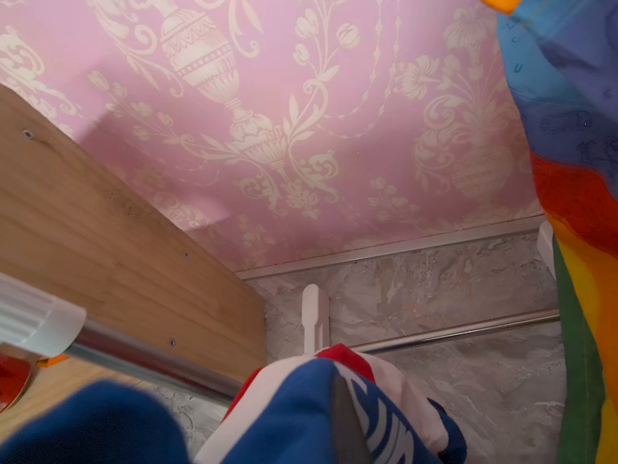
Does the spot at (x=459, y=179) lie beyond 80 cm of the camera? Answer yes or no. no
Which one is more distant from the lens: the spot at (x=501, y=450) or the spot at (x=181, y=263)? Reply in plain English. The spot at (x=181, y=263) is deeper.
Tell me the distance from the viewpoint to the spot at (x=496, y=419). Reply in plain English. 35.3 cm from the camera.
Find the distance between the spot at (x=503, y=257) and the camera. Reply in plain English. 44.6 cm.
